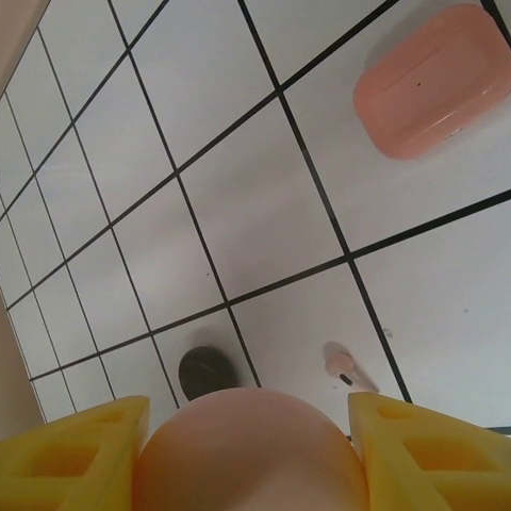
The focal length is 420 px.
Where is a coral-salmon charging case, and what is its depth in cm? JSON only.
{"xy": [451, 71], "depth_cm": 16.1}
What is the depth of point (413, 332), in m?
0.211
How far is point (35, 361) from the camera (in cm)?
53.7
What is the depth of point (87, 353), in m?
0.440
